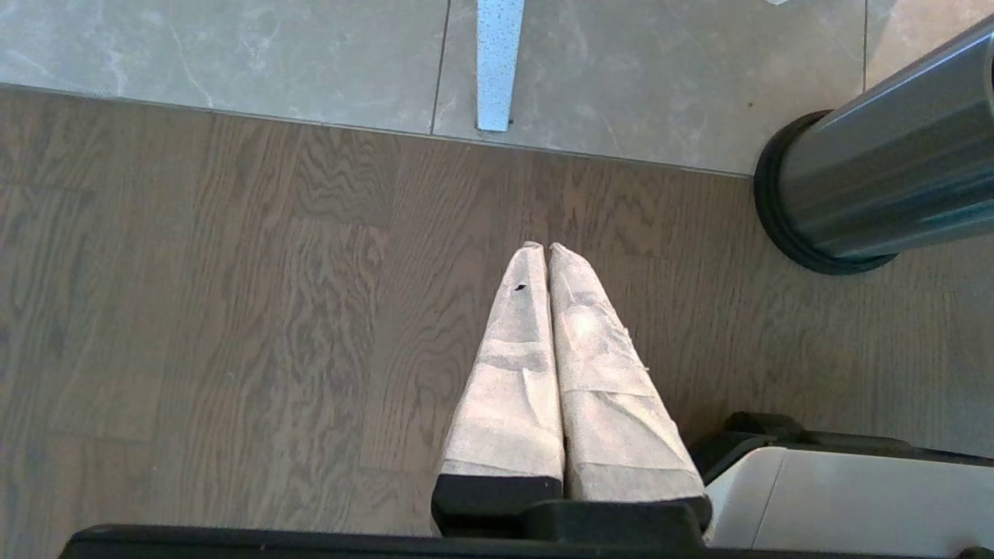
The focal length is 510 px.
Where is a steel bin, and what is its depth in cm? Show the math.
Location: (877, 187)
Edges: (863, 93), (943, 241)
Size in the image = √((943 − 863)² + (241 − 93)²) = 168 px
Physical size ≈ 18.1 cm
Depth = focal length × physical size ÷ size in the image = 510 × 18.1 ÷ 168 = 54.9 cm
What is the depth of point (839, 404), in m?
0.684
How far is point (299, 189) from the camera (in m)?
0.680
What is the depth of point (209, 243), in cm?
66.6
